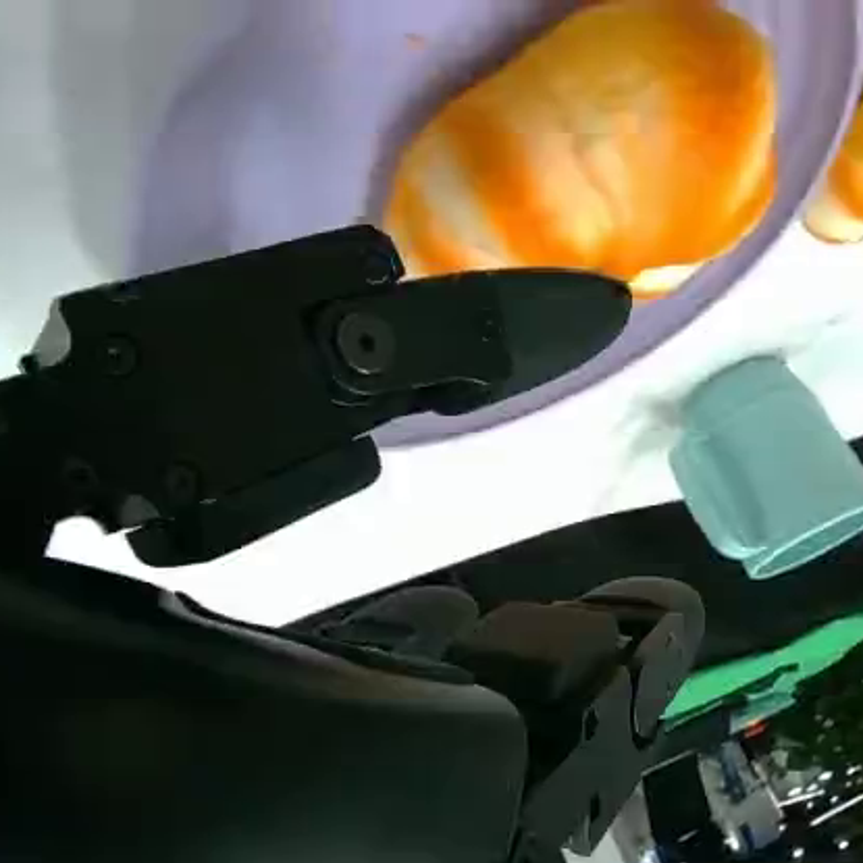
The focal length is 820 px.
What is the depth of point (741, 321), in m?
0.379
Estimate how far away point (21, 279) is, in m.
0.189
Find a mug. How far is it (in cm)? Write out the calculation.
Pixel: (776, 466)
Edge pixels: (703, 383), (822, 553)
Apparent span = √((822 - 703)² + (553 - 383)²) = 208 px
Actual span ≈ 10.8 cm
Distance from the camera = focal length × actual span / apparent span = 820 × 10.8 / 208 = 42.6 cm
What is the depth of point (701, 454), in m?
0.415
